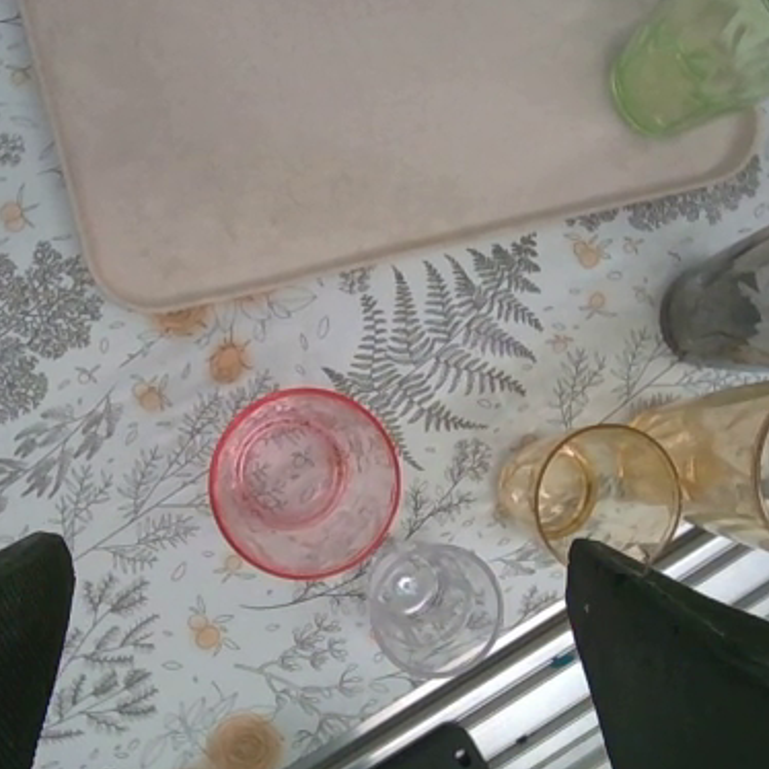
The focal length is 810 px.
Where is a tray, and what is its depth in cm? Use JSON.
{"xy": [272, 120], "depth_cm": 42.9}
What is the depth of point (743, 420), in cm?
33.8
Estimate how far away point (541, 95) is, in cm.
44.5
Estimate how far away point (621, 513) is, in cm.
44.2
